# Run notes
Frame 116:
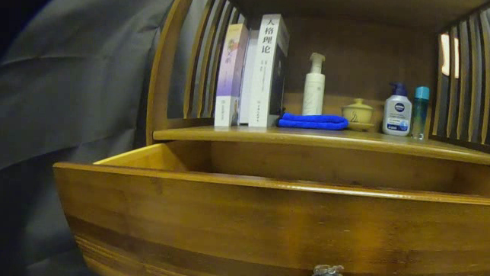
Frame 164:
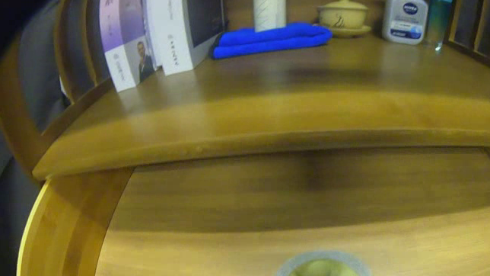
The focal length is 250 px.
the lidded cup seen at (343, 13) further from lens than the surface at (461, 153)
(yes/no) yes
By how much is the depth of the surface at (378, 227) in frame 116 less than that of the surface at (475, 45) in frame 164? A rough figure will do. 124 millimeters
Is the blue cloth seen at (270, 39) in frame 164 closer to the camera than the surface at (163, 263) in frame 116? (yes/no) no
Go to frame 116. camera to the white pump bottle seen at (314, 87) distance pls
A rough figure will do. 511 millimeters
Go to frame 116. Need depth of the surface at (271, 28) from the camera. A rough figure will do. 440 millimeters
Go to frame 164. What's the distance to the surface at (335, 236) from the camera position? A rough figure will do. 170 millimeters
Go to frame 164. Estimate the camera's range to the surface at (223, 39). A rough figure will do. 274 millimeters
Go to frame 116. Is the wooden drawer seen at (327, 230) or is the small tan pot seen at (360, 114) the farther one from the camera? the small tan pot
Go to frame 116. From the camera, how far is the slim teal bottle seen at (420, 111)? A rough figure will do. 452 millimeters
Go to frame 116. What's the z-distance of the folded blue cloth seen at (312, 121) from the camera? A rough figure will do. 458 millimeters
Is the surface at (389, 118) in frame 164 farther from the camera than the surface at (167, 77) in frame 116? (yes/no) no
